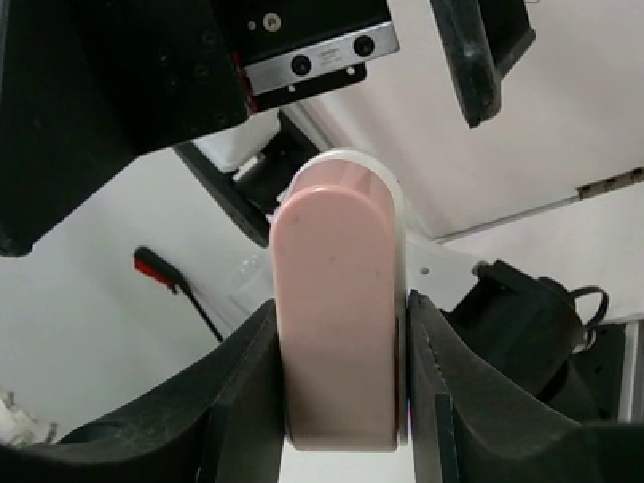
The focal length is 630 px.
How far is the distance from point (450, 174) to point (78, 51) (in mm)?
614

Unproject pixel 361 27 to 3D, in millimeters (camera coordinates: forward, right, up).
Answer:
(188, 12, 64)

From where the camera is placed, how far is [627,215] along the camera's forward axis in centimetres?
59.5

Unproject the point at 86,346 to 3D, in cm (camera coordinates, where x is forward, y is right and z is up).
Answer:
(152.4, -54.8, -24.6)

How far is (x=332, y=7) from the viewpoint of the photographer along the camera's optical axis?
0.620ft

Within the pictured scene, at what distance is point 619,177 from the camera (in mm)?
649

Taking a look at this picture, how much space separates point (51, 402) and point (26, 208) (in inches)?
74.00

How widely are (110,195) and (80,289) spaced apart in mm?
335

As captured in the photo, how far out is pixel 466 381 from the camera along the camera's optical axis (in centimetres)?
8.9

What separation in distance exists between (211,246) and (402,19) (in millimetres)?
577

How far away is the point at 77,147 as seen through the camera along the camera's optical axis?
161 mm

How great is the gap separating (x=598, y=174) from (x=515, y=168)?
0.090 meters

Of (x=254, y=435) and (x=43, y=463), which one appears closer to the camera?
(x=43, y=463)

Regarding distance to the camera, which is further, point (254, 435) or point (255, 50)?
point (255, 50)

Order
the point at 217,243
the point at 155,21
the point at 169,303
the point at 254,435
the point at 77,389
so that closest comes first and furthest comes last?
the point at 254,435, the point at 155,21, the point at 217,243, the point at 169,303, the point at 77,389

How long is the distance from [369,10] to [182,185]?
862mm

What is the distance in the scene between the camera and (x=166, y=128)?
0.194 meters

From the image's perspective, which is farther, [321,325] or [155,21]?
[155,21]

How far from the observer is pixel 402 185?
0.791 meters

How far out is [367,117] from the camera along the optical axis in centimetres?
74.5

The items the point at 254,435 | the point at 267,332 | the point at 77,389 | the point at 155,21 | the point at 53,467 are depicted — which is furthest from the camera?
the point at 77,389

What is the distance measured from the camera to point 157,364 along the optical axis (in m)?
1.447

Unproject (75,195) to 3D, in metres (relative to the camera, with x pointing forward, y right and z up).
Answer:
(0.155, -0.059, 0.011)
